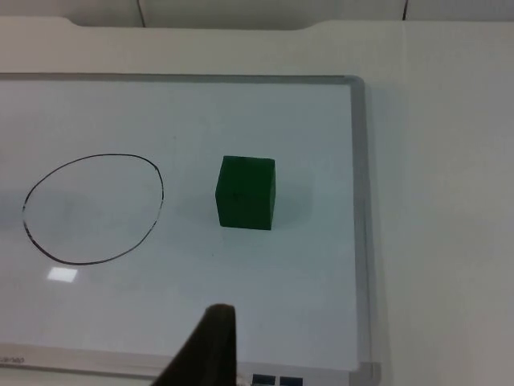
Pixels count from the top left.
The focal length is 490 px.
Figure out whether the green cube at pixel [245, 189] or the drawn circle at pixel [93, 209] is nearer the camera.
the green cube
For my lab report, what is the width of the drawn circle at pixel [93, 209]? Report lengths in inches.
5.6 inches
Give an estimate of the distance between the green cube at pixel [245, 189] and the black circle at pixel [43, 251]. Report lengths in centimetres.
20.6 centimetres
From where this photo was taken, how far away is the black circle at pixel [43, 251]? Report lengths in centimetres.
47.4 centimetres
